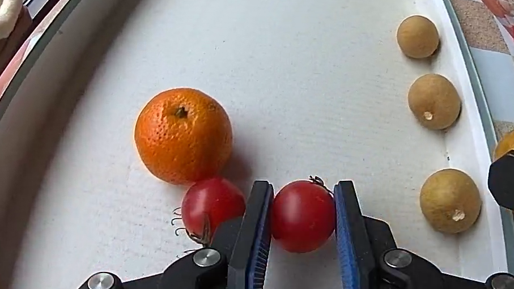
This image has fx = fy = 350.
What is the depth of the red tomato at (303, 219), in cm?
11.8
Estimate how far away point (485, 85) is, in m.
0.210
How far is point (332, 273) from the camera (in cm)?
12.2
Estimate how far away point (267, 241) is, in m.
0.101
